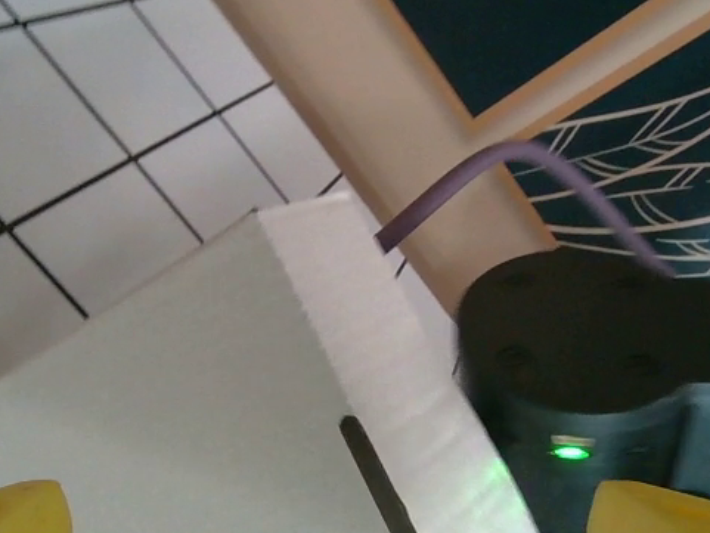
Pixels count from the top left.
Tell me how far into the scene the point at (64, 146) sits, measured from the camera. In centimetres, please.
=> approx. 32.8 cm
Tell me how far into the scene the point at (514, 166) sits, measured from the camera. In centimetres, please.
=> approx. 52.7 cm
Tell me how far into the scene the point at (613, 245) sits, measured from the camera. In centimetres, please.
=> approx. 53.1 cm
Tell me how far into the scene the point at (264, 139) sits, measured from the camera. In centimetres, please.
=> approx. 47.3 cm
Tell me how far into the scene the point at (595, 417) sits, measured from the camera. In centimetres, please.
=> approx. 12.3 cm
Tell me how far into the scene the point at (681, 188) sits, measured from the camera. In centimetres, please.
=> approx. 49.1 cm
